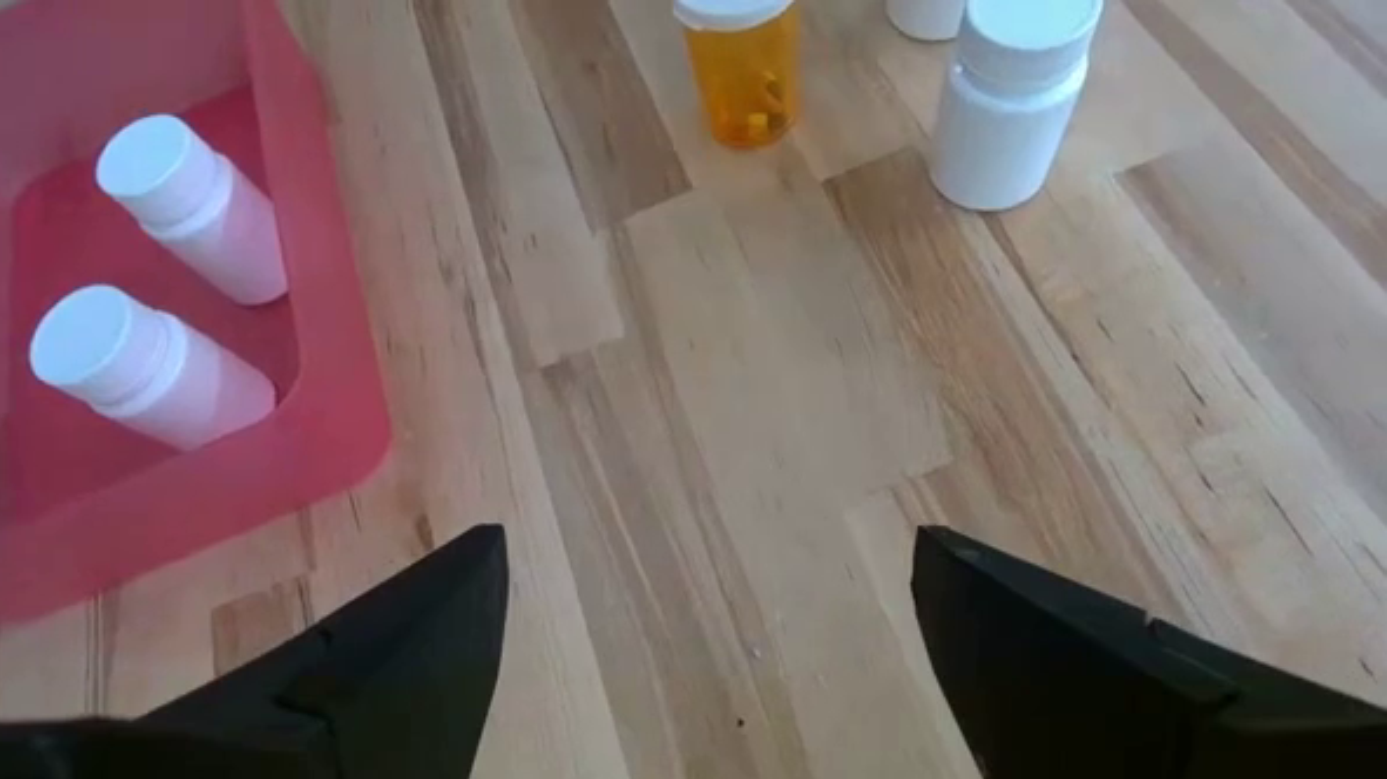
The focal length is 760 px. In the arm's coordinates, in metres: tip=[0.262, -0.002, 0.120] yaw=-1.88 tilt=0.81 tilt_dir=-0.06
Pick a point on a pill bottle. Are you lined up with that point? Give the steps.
Pill bottle: pixel (123, 355)
Where the gripper would land if lowered straight down: (797, 661)
Offset right in the image ≈ -0.192 m
Offset up in the image ≈ 0.087 m
Image right, in the arm's axes = (cos(yaw), sin(yaw)) = (cos(-1.88), sin(-1.88)) = (-0.304, -0.953)
Image up, in the arm's axes = (-sin(yaw), cos(yaw)) = (0.953, -0.304)
Move = offset right × image right + offset up × image up = -0.192 × (-0.304, -0.953) + 0.087 × (0.953, -0.304) = (0.141, 0.157) m
Target = tip + move = (0.262, -0.002) + (0.141, 0.157) = (0.403, 0.155) m
Length of the move = √(0.141² + 0.157²) = 0.211 m
Lined up (within 0.02 m)? 0.211 ≥ 0.02, so no
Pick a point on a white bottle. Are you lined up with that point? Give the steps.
White bottle: pixel (179, 186)
Where the gripper would land if lowered straight down: (797, 661)
Offset right in the image ≈ -0.194 m
Offset up in the image ≈ 0.155 m
Image right, in the arm's axes = (cos(yaw), sin(yaw)) = (cos(-1.88), sin(-1.88)) = (-0.304, -0.953)
Image up, in the arm's axes = (-sin(yaw), cos(yaw)) = (0.953, -0.304)
Move = offset right × image right + offset up × image up = -0.194 × (-0.304, -0.953) + 0.155 × (0.953, -0.304) = (0.207, 0.138) m
Target = tip + move = (0.262, -0.002) + (0.207, 0.138) = (0.469, 0.136) m
Length of the move = √(0.207² + 0.138²) = 0.249 m
Lined up (within 0.02 m)? 0.249 ≥ 0.02, so no
